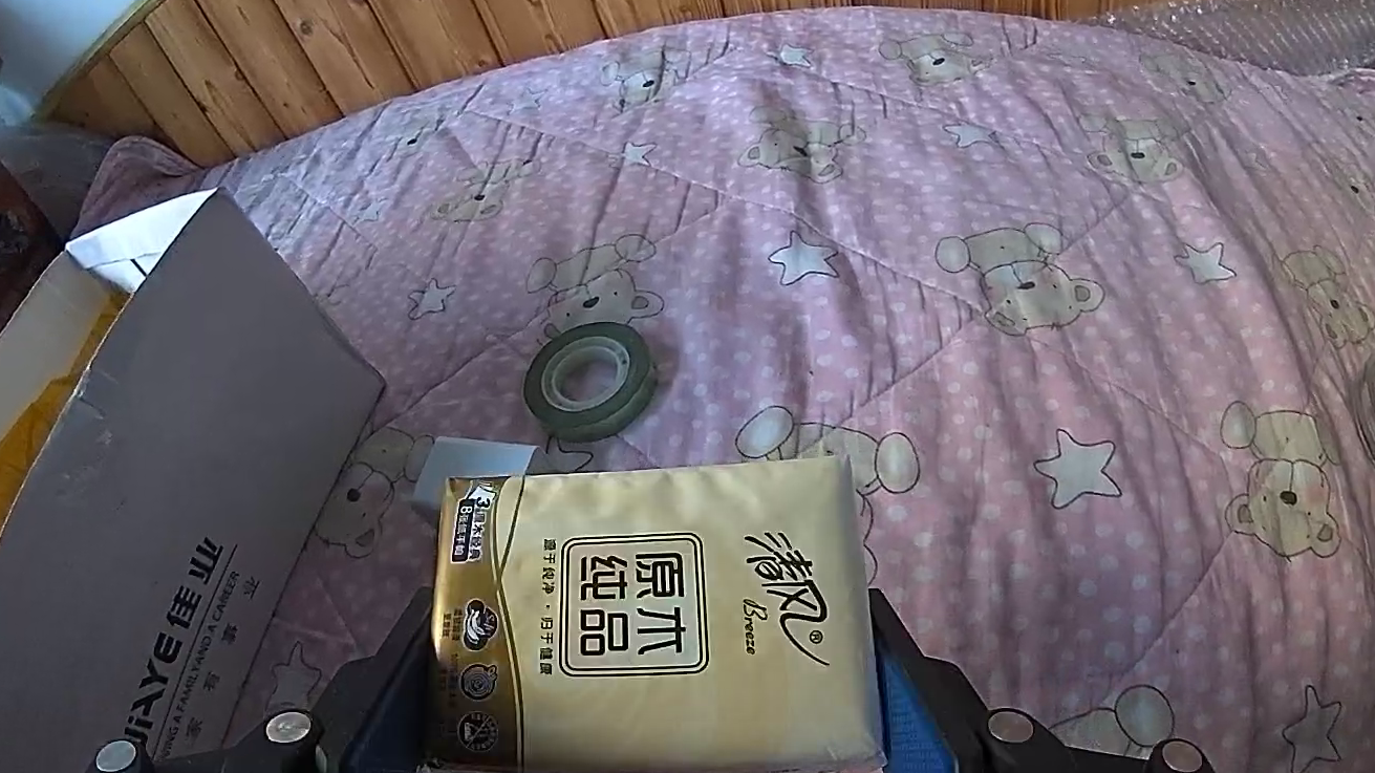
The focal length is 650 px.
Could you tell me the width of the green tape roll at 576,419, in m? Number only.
0.048
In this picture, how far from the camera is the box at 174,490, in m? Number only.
0.172
